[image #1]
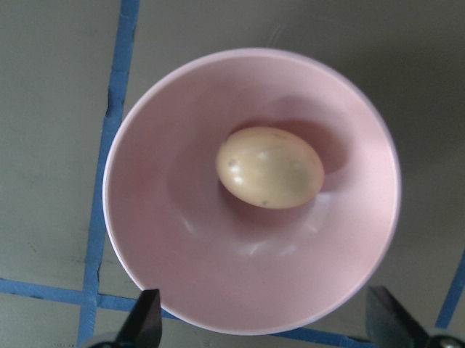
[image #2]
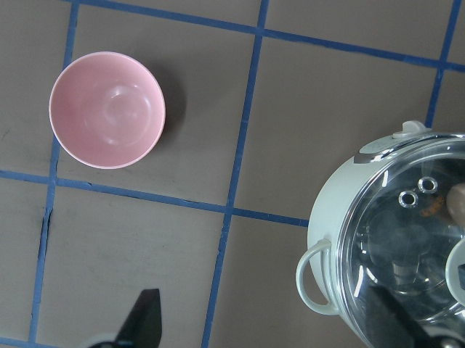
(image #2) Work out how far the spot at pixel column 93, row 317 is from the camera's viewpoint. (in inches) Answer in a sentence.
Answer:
Along the camera's viewing axis, the spot at pixel column 93, row 317 is 18.4 inches out.
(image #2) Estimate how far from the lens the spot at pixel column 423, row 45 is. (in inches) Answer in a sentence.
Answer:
Measured from the camera, the spot at pixel column 423, row 45 is 17.3 inches away.
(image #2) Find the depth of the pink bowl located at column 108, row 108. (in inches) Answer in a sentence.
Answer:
Looking through the camera, the pink bowl located at column 108, row 108 is about 17.1 inches away.
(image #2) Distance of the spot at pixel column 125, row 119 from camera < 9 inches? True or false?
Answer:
False
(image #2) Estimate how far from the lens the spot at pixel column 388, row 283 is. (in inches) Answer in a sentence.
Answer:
The camera's distance to the spot at pixel column 388, row 283 comes out to 16.0 inches.
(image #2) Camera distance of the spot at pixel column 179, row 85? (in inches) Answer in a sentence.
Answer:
The camera is separated from the spot at pixel column 179, row 85 by 17.4 inches.
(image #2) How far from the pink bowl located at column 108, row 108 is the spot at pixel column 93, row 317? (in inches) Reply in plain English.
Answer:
Straight-line distance, the spot at pixel column 93, row 317 to the pink bowl located at column 108, row 108: 11.4 inches.
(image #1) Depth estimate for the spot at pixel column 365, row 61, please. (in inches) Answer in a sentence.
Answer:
The spot at pixel column 365, row 61 appears at a camera distance of 7.7 inches.
